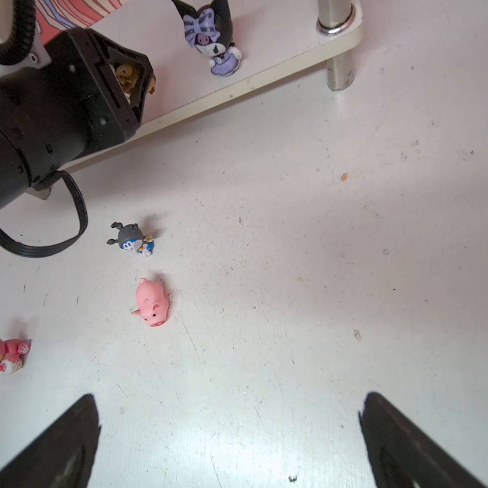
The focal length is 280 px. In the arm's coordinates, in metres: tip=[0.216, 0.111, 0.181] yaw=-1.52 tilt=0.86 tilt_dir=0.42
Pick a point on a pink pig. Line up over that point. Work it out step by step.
Pink pig: at (151, 303)
Going straight down, the gripper lands at: (306, 372)
Gap right in the picture: about -0.155 m
Gap up in the picture: about 0.062 m
Picture right, in the arm's axes = (cos(yaw), sin(yaw)) = (cos(-1.52), sin(-1.52)) = (0.051, -0.999)
Picture up, in the arm's axes = (-sin(yaw), cos(yaw)) = (0.999, 0.051)
Move = gap right * picture right + gap up * picture up = -0.155 * (0.051, -0.999) + 0.062 * (0.999, 0.051) = (0.054, 0.158) m
New position = tip + move = (0.216, 0.111) + (0.054, 0.158) = (0.270, 0.269) m
Distance to move = sqrt(0.054^2 + 0.158^2) = 0.167 m
Already lined up (within 0.02 m)? 0.167 >= 0.02, so no
